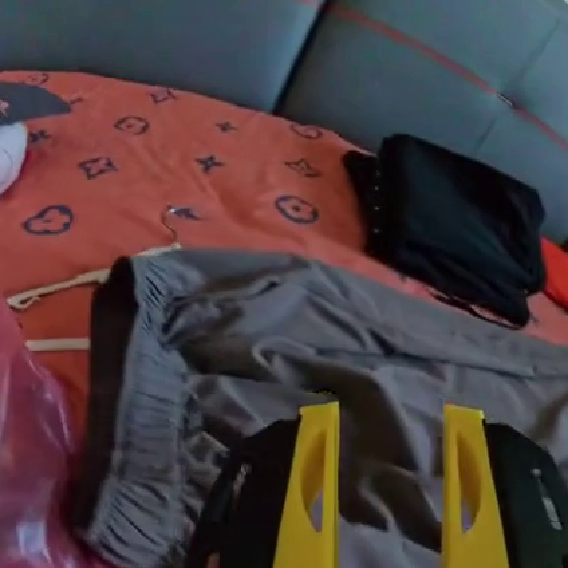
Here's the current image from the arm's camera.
> Depth order question: does the spot at pixel 379,251 come after the spot at pixel 206,291 going away from the camera?
yes
> Check whether the spot at pixel 194,352 lies at a greater depth than the spot at pixel 403,158.
no
> What's the distance to the spot at pixel 425,480 from the camera position?
about 279 millimetres
> Let me know the depth of the spot at pixel 481,215.
about 657 millimetres
